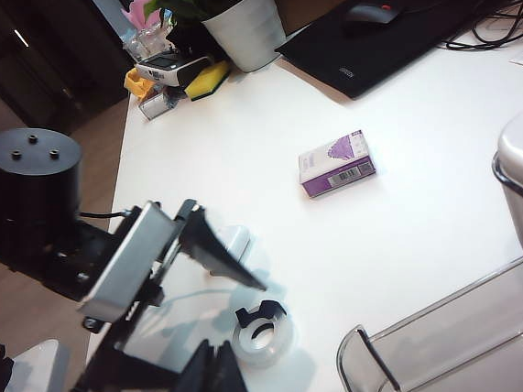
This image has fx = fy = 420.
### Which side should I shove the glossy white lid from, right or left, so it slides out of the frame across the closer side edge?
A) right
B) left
B)

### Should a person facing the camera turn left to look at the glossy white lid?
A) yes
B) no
A)

